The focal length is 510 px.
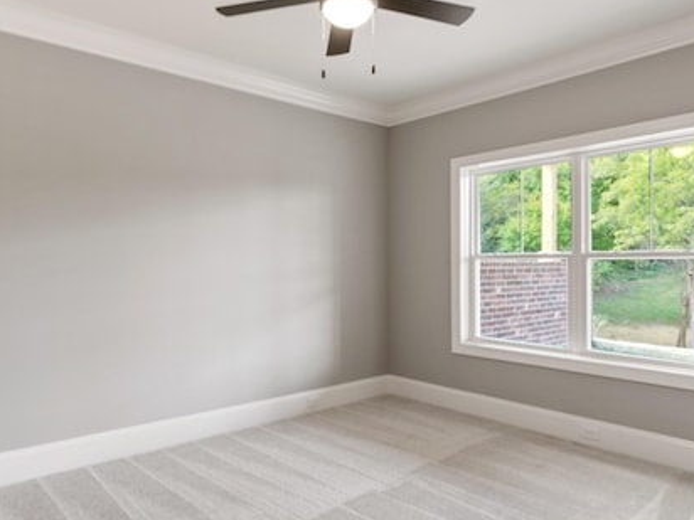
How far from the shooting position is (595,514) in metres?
2.76

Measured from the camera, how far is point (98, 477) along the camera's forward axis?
300 centimetres

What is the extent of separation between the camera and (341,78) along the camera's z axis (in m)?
4.28

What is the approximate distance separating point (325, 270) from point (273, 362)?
3.25 feet

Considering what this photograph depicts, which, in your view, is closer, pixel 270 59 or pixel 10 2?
pixel 10 2

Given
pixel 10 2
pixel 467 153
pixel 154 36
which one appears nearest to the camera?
pixel 10 2

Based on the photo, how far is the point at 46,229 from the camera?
3059mm

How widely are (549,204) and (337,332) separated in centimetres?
211

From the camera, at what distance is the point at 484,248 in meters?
4.71

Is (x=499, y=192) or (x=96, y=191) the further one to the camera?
(x=499, y=192)

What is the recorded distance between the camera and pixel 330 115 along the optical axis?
4.76 m

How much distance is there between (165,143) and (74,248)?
1.00 m

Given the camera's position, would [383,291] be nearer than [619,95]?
No

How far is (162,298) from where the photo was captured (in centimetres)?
358

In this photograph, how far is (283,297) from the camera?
4322 mm

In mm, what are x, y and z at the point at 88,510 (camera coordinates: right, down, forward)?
(-1384, 1342, 2580)

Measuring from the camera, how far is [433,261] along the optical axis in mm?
4880

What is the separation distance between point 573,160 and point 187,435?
3573mm

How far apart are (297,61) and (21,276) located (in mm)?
2448

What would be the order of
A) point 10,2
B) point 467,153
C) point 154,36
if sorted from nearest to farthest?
point 10,2
point 154,36
point 467,153

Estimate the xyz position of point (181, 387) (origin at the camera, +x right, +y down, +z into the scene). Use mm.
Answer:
(-1232, 948, 3648)

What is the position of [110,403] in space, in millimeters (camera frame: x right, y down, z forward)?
(-1605, 970, 3298)

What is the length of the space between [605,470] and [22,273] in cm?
385
